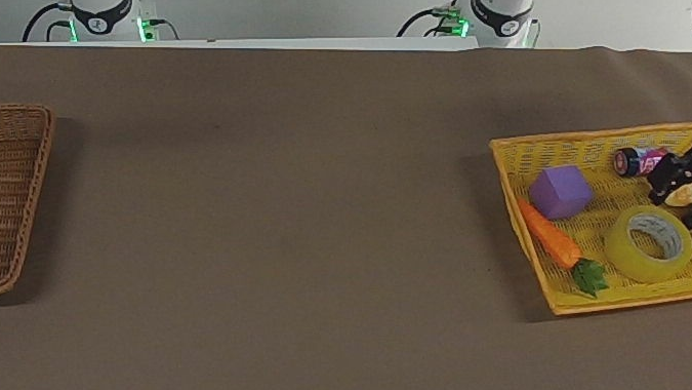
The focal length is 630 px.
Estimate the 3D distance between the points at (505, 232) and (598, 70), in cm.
43.2
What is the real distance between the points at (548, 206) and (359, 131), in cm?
33.9
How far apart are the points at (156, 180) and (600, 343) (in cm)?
72.5
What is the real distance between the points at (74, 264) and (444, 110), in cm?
69.3
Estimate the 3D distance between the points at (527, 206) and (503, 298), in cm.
15.0
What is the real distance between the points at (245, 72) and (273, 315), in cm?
49.5
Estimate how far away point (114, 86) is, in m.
1.179
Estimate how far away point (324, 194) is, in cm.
104.7
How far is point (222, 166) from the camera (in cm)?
107.6
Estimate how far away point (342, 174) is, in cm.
107.3
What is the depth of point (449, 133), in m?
1.130
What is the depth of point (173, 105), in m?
1.153
